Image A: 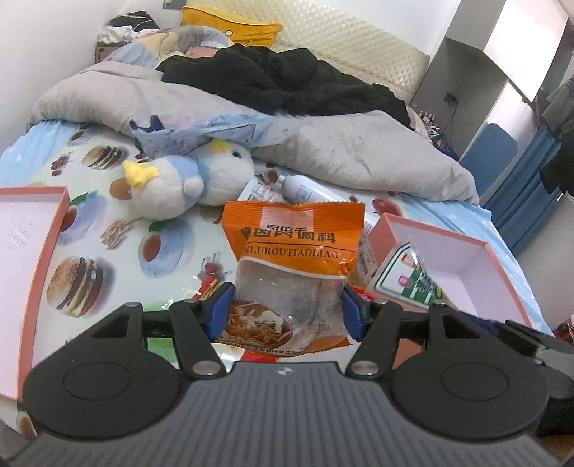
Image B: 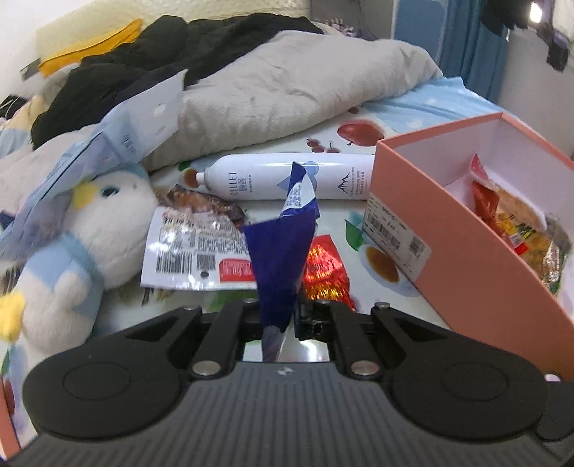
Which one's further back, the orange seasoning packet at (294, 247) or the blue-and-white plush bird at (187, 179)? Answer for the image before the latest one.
Comparing how far the orange seasoning packet at (294, 247) and the blue-and-white plush bird at (187, 179) are from the camera, the farther is the blue-and-white plush bird.
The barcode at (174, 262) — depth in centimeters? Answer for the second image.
Looking through the camera, the barcode at (174, 262) is about 22.5 cm away.
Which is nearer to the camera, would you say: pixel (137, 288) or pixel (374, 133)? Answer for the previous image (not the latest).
Of pixel (137, 288) and pixel (374, 133), the one in front from the camera's view is pixel (137, 288).
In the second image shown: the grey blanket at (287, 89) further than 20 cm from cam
yep
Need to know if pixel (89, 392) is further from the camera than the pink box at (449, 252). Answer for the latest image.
nope
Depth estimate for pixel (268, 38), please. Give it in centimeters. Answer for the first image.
The image puts pixel (268, 38) at a depth of 140.1 cm.
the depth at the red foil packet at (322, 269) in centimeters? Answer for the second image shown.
The red foil packet at (322, 269) sits 26.2 cm from the camera.
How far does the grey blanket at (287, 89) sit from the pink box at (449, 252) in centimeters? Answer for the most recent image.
The real-world distance between the pink box at (449, 252) and the grey blanket at (287, 89) is approximately 40.5 cm.
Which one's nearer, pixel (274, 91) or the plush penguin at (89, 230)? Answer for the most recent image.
Between pixel (274, 91) and the plush penguin at (89, 230), the one closer to the camera is the plush penguin at (89, 230).
